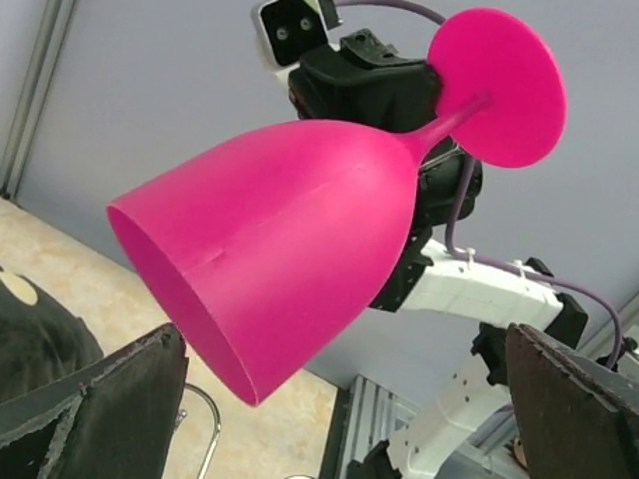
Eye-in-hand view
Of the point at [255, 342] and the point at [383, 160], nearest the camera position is the point at [255, 342].
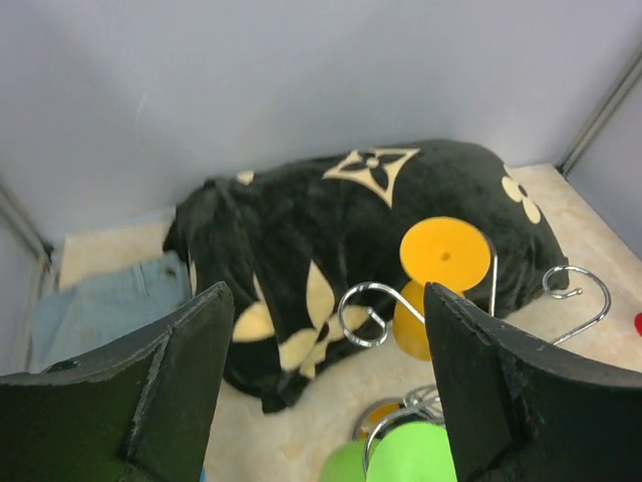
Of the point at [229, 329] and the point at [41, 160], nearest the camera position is the point at [229, 329].
